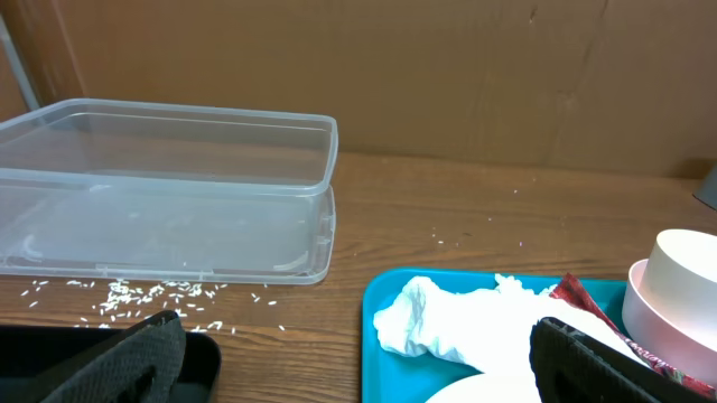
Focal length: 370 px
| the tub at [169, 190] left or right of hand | Left. |
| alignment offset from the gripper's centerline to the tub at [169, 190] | Left 15.3 centimeters; down 4.7 centimeters. |
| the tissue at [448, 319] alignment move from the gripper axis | Right 6.5 centimeters; down 12.3 centimeters. |
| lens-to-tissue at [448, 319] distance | 26.8 centimeters. |
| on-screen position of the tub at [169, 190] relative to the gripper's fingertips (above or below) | Above. |
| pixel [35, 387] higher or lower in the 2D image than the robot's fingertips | Lower. |
